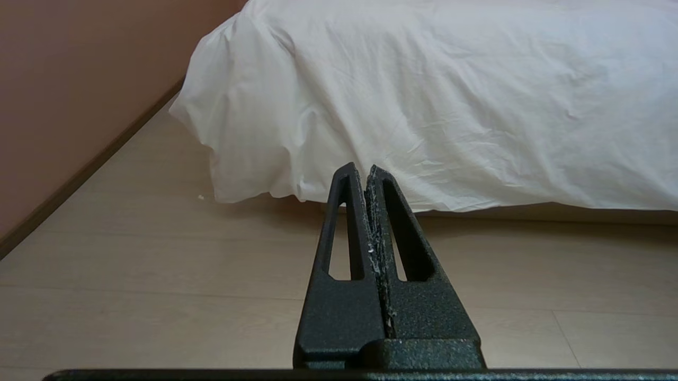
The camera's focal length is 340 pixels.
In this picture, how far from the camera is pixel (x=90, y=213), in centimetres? It's about 106.3 cm away.
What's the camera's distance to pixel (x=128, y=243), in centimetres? Estimated at 97.0 cm.
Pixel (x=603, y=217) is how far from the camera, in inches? The camera is 40.6 in from pixel (x=603, y=217).
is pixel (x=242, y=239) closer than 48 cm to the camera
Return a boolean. False
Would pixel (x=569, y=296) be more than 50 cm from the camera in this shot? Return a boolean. True
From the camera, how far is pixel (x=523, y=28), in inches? Pixel (x=523, y=28) sits about 27.5 in away.
